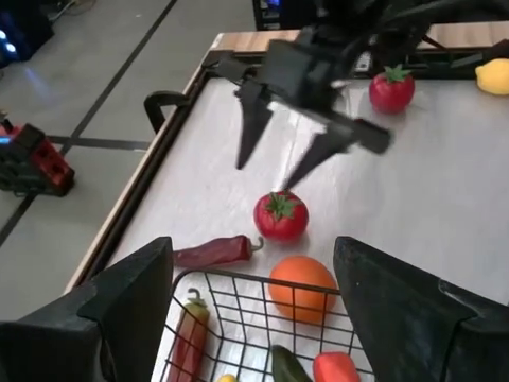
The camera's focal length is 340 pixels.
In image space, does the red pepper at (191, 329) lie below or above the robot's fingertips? Below
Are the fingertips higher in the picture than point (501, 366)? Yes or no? Yes
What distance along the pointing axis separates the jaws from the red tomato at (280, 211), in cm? 30.1 cm
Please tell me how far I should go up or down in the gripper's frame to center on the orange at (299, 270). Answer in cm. 14.7 cm down
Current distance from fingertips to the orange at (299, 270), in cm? 27.6 cm
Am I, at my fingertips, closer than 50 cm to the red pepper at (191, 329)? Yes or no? Yes
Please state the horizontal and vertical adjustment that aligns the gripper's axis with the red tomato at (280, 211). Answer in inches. 2.4 in to the right / 4.4 in down
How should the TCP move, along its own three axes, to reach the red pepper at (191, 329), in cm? 4.6 cm to the left / 22.2 cm down / 21.7 cm forward
